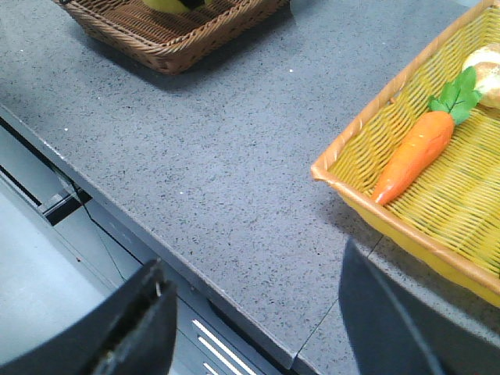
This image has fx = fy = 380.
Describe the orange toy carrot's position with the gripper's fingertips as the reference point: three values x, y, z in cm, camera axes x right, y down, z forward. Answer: 17.7, -7.4, 26.7
